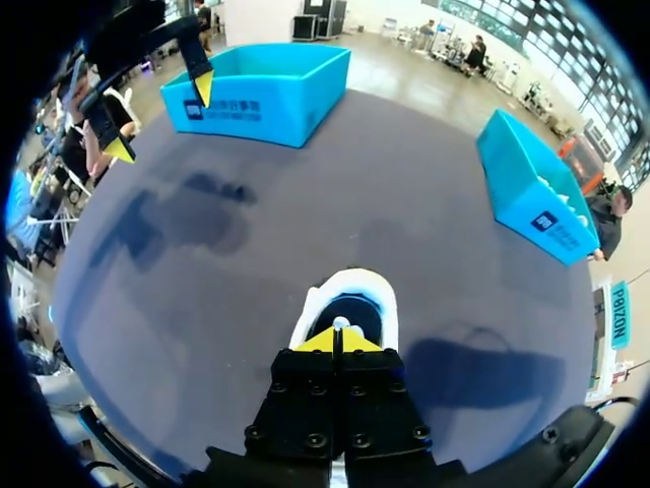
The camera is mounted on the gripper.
<question>Give the depth of the surface at x=240, y=351 relative to the camera. (Unit: centimetres)</question>
<answer>21.6</answer>
<question>Taking 60cm as the threshold, is the surface at x=290, y=203 beyond it from the camera?</question>
<answer>No</answer>
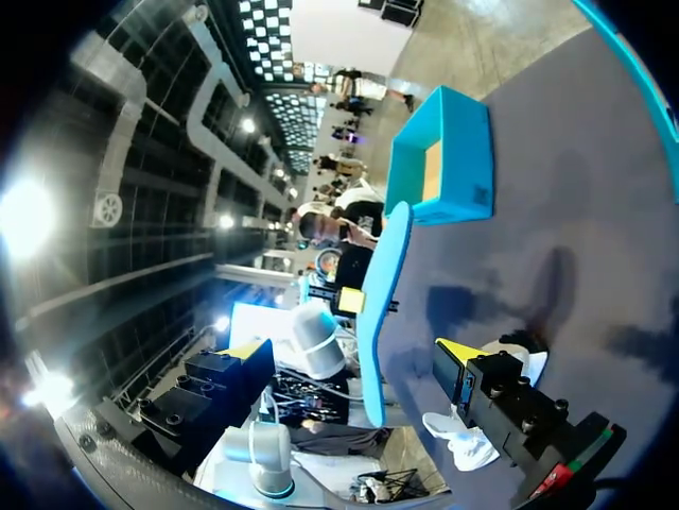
<question>Give the depth of the surface at x=433, y=231 relative to the camera. (Unit: centimetres)</question>
<answer>66.6</answer>
<question>Taking 20cm as the threshold, is the surface at x=473, y=141 beyond it from the camera?</question>
<answer>Yes</answer>
